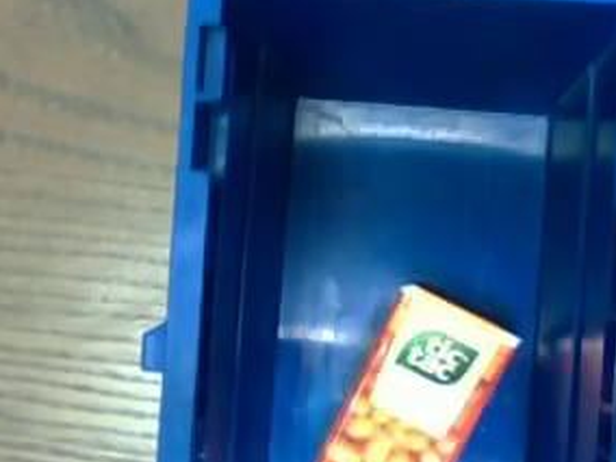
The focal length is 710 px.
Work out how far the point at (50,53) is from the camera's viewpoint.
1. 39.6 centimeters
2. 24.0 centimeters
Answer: 2. 24.0 centimeters
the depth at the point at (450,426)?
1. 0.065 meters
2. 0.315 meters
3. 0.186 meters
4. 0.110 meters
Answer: 3. 0.186 meters
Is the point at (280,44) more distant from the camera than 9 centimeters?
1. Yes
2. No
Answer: 1. Yes
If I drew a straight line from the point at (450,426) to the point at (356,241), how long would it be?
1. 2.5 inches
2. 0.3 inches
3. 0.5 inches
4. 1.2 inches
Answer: 1. 2.5 inches
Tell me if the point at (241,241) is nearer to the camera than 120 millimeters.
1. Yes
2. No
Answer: 2. No
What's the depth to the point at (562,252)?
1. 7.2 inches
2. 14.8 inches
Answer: 1. 7.2 inches
